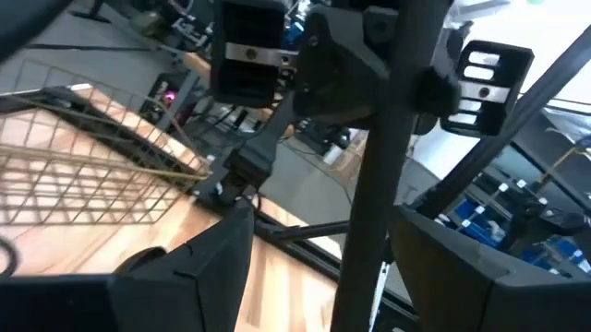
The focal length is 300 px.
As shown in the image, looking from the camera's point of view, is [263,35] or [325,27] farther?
[263,35]

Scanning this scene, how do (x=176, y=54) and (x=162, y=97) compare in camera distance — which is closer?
(x=162, y=97)

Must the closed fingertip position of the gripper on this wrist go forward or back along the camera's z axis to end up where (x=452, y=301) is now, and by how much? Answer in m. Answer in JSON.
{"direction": "back", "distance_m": 0.039}

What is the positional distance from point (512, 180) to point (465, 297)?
546.5cm

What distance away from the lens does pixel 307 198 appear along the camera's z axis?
3.503 m

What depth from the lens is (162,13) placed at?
4216 mm

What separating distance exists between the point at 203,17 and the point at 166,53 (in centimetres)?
94.5

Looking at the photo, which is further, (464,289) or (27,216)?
(27,216)

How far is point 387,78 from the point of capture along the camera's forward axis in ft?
0.386

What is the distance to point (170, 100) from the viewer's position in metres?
2.317

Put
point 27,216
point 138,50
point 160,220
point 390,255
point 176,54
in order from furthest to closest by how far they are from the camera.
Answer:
1. point 176,54
2. point 138,50
3. point 390,255
4. point 160,220
5. point 27,216

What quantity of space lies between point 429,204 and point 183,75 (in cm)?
242.8

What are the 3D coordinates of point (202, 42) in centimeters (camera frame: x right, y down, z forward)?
(-130.4, -173.8, 409.0)

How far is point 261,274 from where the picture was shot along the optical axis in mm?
539

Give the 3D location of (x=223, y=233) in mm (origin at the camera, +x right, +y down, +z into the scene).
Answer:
(-20, 18, 81)

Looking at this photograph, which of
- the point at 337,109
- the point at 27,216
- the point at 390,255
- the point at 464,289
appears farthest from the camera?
the point at 390,255

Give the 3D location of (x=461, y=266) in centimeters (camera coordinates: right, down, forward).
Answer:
(3.7, 2.2, 6.7)

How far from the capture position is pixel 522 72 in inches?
7.00

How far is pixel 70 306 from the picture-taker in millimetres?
35

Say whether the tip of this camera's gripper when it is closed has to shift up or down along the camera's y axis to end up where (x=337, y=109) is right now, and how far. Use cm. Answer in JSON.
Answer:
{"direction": "up", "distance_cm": 4.7}

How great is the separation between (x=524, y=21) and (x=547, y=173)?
234.6 centimetres

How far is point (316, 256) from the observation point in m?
0.685

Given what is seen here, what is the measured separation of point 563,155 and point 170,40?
6079mm

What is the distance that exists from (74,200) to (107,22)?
15.706ft

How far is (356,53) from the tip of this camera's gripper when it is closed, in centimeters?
7.4

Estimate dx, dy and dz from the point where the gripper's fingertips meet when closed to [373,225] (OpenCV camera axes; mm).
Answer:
(23, 5, 19)

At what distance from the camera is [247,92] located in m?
0.186
